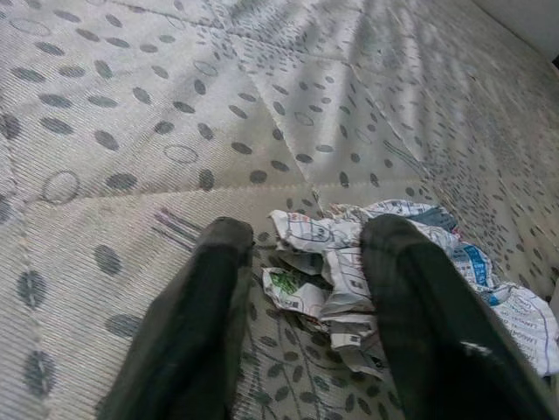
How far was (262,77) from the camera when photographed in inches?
6.39

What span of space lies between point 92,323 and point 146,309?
0.037ft

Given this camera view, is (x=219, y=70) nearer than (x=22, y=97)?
No

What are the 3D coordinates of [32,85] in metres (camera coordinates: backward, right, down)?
(-0.102, -0.071, -0.035)

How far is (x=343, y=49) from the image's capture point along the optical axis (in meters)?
0.232

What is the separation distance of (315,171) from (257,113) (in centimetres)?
3.4

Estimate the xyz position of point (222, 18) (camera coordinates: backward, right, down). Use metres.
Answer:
(-0.176, -0.029, -0.094)

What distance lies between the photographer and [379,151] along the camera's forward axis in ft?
0.581

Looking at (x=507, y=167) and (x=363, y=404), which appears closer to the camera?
(x=363, y=404)

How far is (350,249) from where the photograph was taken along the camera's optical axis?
109 mm

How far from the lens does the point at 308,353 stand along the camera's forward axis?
0.092 metres

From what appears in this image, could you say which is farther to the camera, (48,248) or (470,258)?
(470,258)

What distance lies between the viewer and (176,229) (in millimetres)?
97

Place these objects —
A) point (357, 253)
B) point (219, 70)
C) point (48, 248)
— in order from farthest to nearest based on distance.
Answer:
point (219, 70) → point (357, 253) → point (48, 248)

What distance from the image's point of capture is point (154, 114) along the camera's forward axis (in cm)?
11.7

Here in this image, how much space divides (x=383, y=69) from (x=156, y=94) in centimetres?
17.9

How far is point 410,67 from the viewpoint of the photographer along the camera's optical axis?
283 mm

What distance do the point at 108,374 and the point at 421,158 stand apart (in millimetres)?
180

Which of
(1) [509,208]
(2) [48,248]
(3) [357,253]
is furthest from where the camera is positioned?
(1) [509,208]

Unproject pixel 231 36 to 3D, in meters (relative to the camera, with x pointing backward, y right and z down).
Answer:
(-0.171, -0.023, -0.083)

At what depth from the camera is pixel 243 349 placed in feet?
0.282

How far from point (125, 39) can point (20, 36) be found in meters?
0.033

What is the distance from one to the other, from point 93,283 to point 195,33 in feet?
0.397
